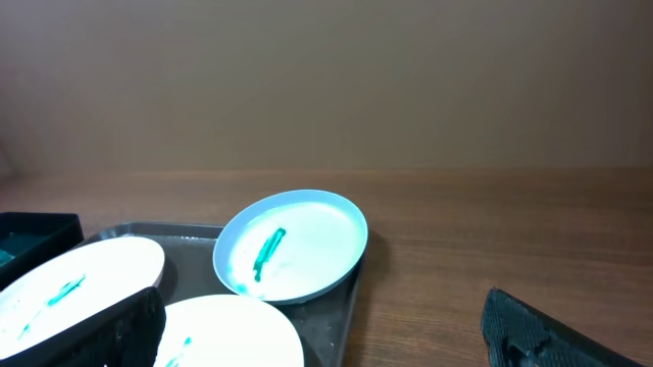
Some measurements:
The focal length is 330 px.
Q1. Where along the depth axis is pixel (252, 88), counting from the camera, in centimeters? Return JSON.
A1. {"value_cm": 61.0}

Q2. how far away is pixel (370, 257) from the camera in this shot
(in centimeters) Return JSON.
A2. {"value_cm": 39.9}

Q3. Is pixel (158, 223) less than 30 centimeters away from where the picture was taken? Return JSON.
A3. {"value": false}

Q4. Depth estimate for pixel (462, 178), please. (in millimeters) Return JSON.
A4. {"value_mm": 556}

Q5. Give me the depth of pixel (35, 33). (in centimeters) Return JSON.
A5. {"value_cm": 65.6}

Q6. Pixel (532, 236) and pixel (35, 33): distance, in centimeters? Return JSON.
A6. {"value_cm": 94.3}

